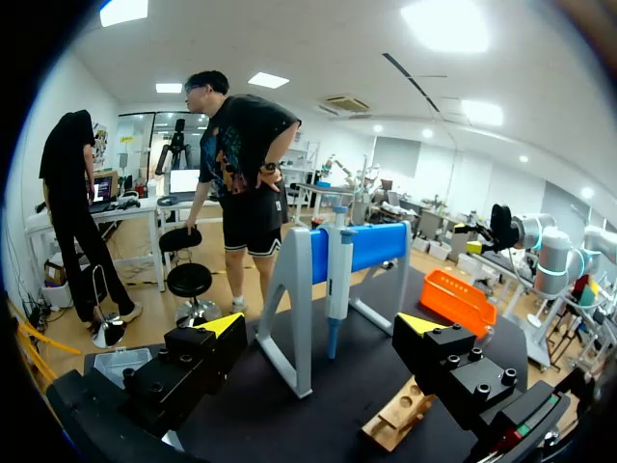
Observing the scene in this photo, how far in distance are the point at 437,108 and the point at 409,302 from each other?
11.521 ft

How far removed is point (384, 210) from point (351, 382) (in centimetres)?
229.5

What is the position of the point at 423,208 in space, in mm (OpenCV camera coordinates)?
(2183, -674, 3815)

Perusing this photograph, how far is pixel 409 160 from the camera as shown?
200.92 inches

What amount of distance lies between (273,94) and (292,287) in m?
4.629

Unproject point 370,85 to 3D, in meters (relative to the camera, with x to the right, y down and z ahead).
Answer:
(0.818, -2.437, 2.440)

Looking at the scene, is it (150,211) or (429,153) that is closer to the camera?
(150,211)

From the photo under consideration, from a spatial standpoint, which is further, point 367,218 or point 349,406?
point 367,218

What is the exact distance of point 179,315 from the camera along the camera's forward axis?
3.855 ft

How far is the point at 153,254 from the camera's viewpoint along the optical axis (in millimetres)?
1247

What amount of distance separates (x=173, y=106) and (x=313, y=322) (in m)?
5.886

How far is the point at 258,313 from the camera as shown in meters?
1.496

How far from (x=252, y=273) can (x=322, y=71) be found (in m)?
2.947

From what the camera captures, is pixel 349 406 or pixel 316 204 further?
pixel 316 204

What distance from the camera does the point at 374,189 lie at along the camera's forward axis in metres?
3.272

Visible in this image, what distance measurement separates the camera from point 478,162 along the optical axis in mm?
3560

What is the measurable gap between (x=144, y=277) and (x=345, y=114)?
16.432ft

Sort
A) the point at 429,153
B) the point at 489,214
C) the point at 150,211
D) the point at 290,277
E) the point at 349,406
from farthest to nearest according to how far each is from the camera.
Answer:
the point at 429,153
the point at 489,214
the point at 150,211
the point at 349,406
the point at 290,277

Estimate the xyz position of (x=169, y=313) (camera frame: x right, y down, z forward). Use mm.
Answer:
(-1151, 561, 1202)

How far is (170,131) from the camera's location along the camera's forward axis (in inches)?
143.12

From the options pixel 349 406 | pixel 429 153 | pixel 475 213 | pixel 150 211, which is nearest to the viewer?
pixel 349 406

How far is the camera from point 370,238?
32.7cm

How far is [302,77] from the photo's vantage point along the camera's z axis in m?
2.552
